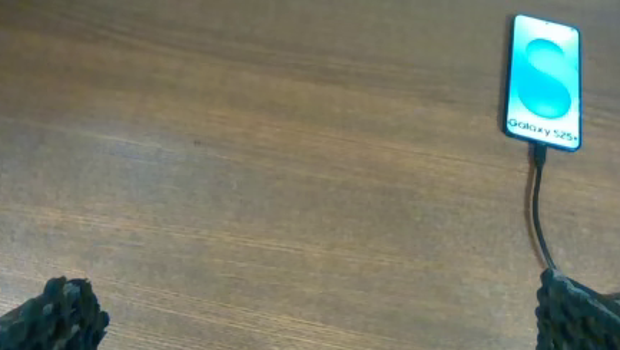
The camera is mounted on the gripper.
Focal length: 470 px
1. The phone width (m)? Return JSON.
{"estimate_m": 0.077}
2. What's the distance to the phone from the camera position (m)? Return JSON.
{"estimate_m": 0.459}
